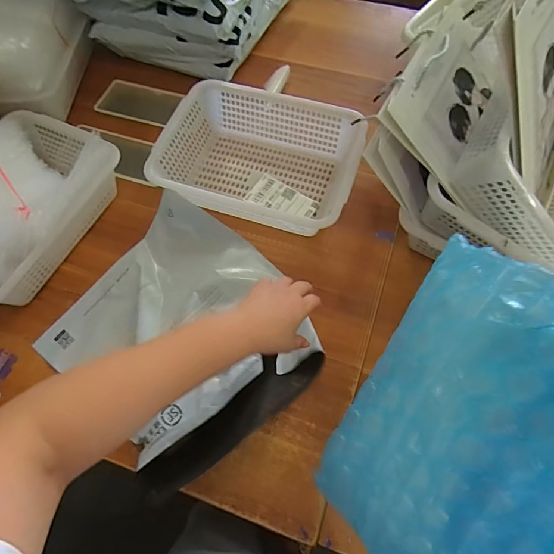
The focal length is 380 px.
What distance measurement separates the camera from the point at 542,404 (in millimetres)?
297

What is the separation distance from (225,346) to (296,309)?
0.326ft

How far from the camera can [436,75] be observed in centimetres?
53.8

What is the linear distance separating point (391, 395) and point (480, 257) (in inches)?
6.57

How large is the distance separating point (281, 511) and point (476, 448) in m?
0.32

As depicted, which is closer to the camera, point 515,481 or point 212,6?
point 515,481

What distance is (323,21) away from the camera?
986 millimetres

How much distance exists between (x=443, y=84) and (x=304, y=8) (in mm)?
658

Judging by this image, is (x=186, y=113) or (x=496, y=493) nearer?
(x=496, y=493)

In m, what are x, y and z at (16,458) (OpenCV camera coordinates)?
(-0.172, 0.120, 0.255)

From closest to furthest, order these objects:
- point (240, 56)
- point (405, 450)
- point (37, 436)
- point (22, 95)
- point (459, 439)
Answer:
point (37, 436), point (459, 439), point (405, 450), point (22, 95), point (240, 56)

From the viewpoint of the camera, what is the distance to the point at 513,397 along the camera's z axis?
1.026 feet

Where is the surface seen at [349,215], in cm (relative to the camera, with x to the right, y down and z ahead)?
(14.1, -11.9, 74.0)

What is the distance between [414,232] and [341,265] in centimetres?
13.9

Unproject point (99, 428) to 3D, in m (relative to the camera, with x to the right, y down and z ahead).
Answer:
(-0.138, 0.118, 0.300)

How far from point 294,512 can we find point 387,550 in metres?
0.18

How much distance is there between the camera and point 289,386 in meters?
0.53

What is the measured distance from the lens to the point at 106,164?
0.66 m

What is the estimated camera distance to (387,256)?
0.69 metres

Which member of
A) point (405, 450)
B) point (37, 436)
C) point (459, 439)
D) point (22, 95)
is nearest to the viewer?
point (37, 436)

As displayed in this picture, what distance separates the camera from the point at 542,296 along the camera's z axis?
325 millimetres

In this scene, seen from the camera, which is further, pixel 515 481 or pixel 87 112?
pixel 87 112

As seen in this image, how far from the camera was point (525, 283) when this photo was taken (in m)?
0.34
